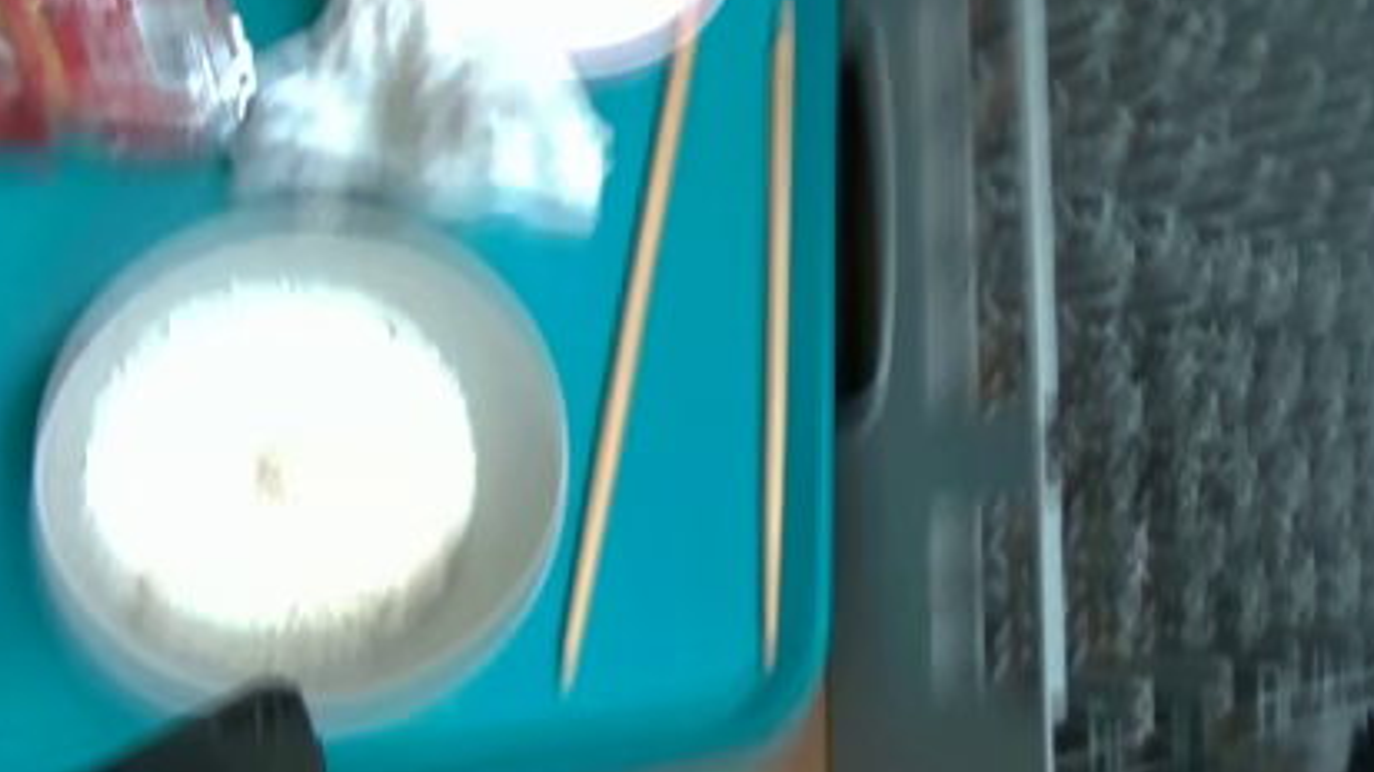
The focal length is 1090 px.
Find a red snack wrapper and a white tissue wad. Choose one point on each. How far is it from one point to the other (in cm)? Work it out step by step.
Red snack wrapper: pixel (91, 44), depth ≈ 26.4 cm
White tissue wad: pixel (417, 108), depth ≈ 28.5 cm
Offset across the image ≈ 7.4 cm
Depth offset = 28.5 - 26.4 = 2.1 cm
Distance = √(offset across the image² + depth offset²) = √(7.4² + 2.1²) = 7.7 cm
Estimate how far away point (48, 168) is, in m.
0.267
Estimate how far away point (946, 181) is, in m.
0.396
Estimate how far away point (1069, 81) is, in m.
0.470
